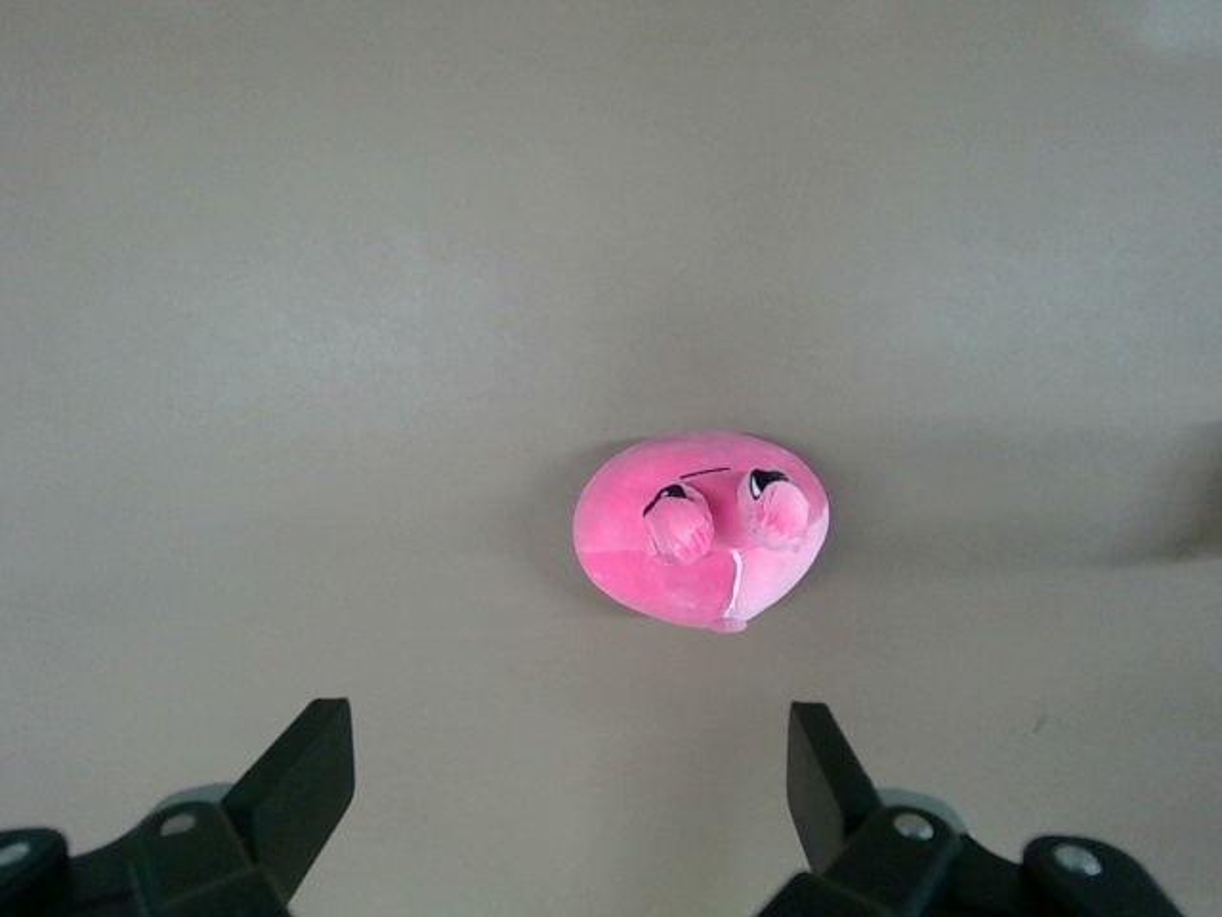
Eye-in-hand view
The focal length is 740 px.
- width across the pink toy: 6.9 inches
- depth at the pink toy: 18.7 inches
